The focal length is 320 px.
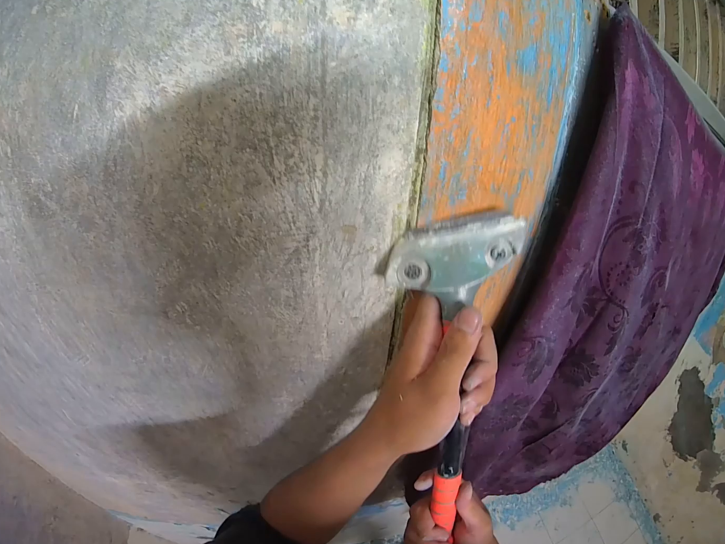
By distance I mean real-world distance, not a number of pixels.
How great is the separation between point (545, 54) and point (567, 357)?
0.371m

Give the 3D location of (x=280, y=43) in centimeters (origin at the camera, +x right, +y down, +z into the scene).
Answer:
(-4.2, -11.9, 13.3)

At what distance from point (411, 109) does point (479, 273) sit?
4.49 inches

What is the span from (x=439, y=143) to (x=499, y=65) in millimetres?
69

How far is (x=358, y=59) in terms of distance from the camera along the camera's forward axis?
0.481 ft

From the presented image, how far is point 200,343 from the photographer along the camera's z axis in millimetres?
233

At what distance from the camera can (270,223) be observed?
0.628 feet

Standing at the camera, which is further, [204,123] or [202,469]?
[202,469]

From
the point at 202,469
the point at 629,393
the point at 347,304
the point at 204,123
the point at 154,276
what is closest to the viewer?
the point at 204,123

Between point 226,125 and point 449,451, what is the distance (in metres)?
0.273

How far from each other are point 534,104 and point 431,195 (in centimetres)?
10.4

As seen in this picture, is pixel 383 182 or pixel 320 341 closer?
pixel 383 182

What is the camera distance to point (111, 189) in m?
0.150

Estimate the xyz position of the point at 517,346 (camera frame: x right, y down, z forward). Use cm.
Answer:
(14.0, 6.7, 26.3)

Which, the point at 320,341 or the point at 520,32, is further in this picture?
the point at 320,341

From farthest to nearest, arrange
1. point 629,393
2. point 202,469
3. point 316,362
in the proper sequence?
1. point 629,393
2. point 202,469
3. point 316,362

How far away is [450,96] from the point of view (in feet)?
0.550

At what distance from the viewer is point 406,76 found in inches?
6.20

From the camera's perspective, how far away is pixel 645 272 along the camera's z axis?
0.259 meters

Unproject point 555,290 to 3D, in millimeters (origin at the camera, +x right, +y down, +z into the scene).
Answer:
(159, 15, 231)

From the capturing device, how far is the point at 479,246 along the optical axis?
20.9cm

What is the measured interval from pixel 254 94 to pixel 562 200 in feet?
0.838

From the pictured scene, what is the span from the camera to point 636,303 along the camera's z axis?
284mm
